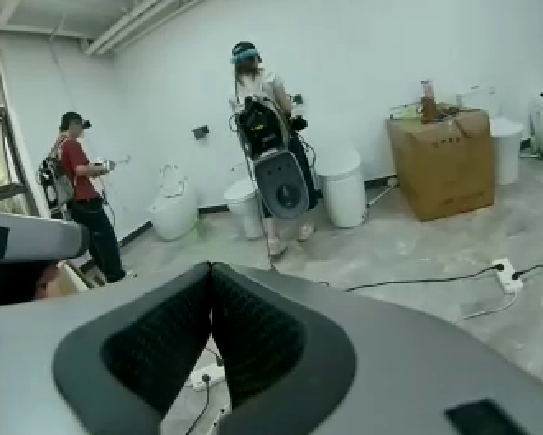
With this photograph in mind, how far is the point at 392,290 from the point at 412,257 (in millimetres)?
288

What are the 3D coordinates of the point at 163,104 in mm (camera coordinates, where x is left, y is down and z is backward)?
(1287, -1331, -2585)

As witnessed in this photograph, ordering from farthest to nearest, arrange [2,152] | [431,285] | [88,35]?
[88,35], [2,152], [431,285]

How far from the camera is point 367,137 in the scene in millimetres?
2270

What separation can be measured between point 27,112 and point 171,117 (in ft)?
5.415

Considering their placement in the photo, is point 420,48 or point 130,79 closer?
point 420,48

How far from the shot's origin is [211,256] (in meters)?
2.151

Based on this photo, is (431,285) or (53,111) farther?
(53,111)

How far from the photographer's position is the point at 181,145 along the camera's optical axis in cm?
278.4

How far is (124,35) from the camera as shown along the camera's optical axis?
1.991 m

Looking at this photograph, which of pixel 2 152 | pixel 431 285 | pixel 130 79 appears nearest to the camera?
pixel 431 285

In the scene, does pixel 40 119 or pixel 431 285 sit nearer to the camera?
pixel 431 285

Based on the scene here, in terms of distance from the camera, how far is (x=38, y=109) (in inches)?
65.77

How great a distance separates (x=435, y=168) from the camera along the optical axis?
1.534 metres

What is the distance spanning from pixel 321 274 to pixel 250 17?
234.7cm

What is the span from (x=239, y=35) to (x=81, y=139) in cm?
211.8

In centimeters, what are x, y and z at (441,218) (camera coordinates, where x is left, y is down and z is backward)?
(-118.3, 6.0, -167.4)

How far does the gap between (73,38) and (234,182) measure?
8.932ft

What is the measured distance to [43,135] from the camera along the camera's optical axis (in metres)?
1.761

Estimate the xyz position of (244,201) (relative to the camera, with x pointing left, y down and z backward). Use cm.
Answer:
(21.8, -12.3, -204.7)

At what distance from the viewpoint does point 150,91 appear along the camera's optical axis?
2541 mm

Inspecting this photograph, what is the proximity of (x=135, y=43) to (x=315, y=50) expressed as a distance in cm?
224.8

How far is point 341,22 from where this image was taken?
1.810 metres
